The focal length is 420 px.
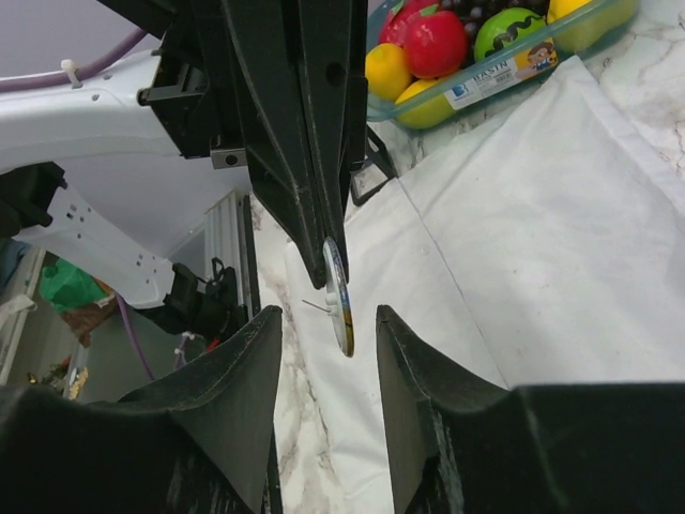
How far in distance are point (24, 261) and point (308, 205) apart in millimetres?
2919

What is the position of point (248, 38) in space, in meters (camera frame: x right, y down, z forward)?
(-0.035, -0.081, 0.153)

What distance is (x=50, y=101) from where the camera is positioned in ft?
0.95

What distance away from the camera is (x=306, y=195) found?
6.36 inches

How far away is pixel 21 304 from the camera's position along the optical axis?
2120 millimetres

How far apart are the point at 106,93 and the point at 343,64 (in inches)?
8.22

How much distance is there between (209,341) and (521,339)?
47.8 cm

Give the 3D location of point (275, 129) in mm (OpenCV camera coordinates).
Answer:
(-27, -50, 160)

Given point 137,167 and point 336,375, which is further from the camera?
point 137,167

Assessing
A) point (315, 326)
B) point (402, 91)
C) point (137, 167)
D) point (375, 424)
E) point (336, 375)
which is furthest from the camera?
point (137, 167)

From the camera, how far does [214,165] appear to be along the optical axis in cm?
21.6

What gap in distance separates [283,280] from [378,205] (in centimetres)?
18.9

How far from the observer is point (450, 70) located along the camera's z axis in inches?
20.22

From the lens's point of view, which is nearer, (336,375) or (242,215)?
(336,375)

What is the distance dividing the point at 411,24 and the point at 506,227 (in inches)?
11.03

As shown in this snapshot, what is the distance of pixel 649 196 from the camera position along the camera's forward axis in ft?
1.22

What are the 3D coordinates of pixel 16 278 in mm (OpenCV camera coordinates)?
(-1879, 112, 2372)

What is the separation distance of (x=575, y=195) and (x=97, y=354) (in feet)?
3.12

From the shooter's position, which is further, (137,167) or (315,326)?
(137,167)

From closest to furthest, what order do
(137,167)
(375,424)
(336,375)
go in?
(375,424)
(336,375)
(137,167)

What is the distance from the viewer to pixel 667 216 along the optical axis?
35.6cm

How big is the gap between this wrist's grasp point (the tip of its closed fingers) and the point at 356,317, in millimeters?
371

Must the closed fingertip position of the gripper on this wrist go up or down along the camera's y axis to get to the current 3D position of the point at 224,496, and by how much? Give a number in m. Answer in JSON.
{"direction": "down", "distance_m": 0.024}

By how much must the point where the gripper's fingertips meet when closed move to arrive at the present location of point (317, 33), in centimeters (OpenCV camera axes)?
(-0.4, -10.4, 0.7)

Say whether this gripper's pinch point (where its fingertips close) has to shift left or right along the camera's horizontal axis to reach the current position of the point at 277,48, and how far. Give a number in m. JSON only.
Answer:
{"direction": "left", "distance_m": 0.019}

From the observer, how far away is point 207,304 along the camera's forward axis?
2.091 feet

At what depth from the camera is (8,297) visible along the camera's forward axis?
2.32 metres
